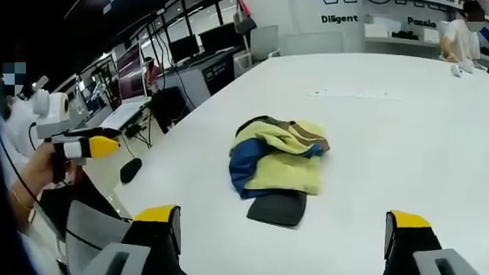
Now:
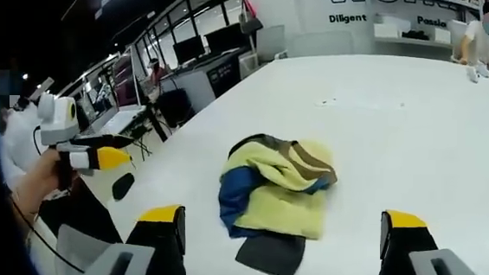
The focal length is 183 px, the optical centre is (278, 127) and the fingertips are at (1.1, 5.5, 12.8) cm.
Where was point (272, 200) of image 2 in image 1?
[277, 164]
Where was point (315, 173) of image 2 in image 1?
[311, 141]
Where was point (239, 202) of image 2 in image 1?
[249, 169]
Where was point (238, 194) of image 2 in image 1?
[248, 161]
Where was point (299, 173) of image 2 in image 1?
[299, 141]
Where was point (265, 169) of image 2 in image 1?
[271, 139]
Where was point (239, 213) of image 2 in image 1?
[249, 177]
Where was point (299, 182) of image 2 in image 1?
[299, 147]
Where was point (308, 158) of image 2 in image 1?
[305, 133]
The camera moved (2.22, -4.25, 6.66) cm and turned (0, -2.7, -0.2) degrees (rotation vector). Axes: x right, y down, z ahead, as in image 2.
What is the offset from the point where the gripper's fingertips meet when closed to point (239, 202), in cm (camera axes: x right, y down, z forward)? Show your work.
In image 1: (249, 169)
Lens distortion: too large to triangulate
Estimated depth ~ 26.9 cm
Right of the camera ~ -6.2 cm
Down from the camera ~ 12.0 cm
Offset = (right, down, depth) - fingertips = (-6.2, 12.0, 26.9) - (1.1, 5.5, 12.8) = (-7.3, 6.5, 14.1) cm
Between the fingers? no
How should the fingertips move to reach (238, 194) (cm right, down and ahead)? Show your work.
In image 1: (248, 161)
Lens distortion: too large to triangulate
Estimated depth ~ 27.4 cm
Right of the camera ~ -6.4 cm
Down from the camera ~ 10.7 cm
Offset = (right, down, depth) - fingertips = (-6.4, 10.7, 27.4) - (1.1, 5.5, 12.8) = (-7.5, 5.2, 14.6) cm
Between the fingers? no
